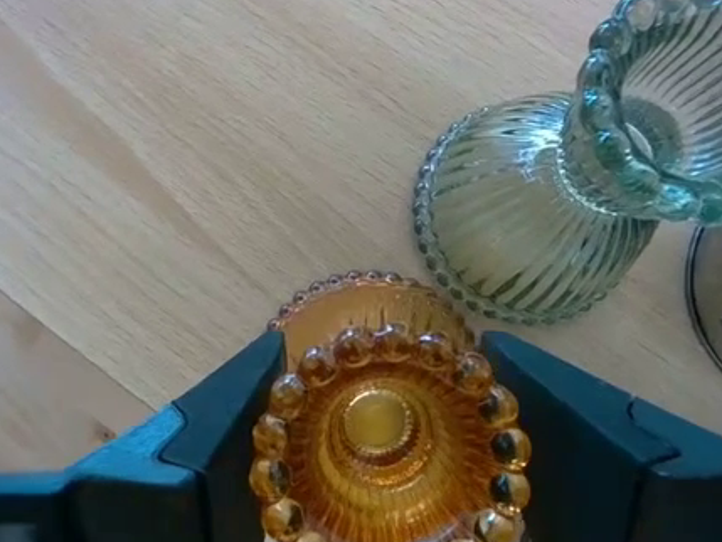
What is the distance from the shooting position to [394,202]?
16.5 cm

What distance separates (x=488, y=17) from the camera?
171mm

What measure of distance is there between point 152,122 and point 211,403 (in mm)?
121

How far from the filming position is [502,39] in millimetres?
171

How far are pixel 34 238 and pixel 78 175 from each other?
2.3 cm

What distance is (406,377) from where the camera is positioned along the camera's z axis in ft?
0.258

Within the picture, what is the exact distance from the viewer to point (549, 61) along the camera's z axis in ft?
0.553

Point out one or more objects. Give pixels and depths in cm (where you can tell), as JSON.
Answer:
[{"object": "pale green ribbed holder", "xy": [599, 187]}, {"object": "amber holder", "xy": [391, 448], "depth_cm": 7.9}]

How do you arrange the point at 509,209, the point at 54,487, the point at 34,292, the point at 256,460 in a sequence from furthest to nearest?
the point at 34,292, the point at 509,209, the point at 256,460, the point at 54,487

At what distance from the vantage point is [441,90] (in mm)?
169

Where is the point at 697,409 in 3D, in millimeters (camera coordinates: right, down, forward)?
(98, 41, 161)

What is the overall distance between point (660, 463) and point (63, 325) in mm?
158

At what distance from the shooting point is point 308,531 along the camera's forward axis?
0.071 metres

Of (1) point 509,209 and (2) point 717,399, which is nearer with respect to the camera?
(1) point 509,209

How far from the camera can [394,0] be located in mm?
172

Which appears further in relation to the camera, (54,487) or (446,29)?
(446,29)

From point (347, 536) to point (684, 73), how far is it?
0.083m

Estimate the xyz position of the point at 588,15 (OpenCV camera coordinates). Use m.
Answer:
(0.070, -0.079, 0.170)
